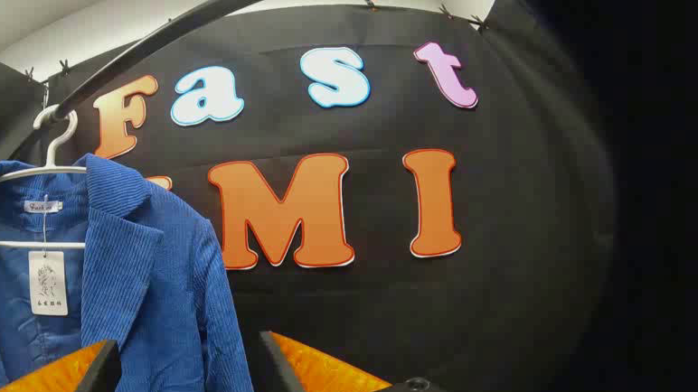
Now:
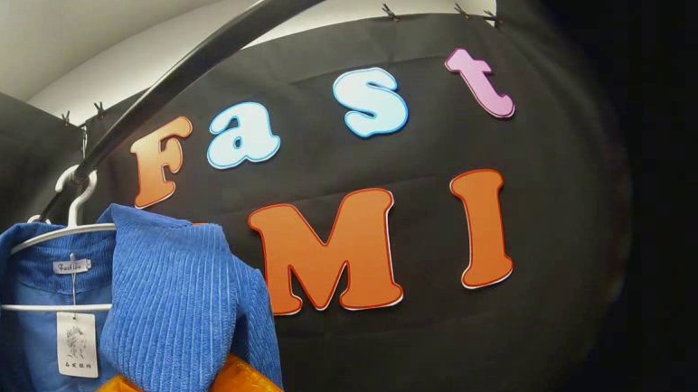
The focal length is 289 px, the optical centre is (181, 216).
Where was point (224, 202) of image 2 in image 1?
[185, 157]
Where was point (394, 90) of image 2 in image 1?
[359, 69]
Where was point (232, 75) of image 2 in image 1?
[203, 41]
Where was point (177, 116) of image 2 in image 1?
[143, 74]
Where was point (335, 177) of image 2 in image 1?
[295, 141]
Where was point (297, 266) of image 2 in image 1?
[253, 222]
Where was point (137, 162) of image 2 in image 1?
[100, 116]
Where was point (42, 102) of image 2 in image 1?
[7, 58]
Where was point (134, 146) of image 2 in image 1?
[97, 101]
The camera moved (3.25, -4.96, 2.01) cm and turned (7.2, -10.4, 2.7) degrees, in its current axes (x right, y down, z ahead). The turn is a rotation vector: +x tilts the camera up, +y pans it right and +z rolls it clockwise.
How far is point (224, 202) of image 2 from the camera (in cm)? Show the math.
Same point in image 1: (185, 157)
Lens distortion: too large to triangulate
Depth ≈ 88.4 cm
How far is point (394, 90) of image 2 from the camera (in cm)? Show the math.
Same point in image 1: (359, 69)
Lens distortion: too large to triangulate
Depth ≈ 59.5 cm
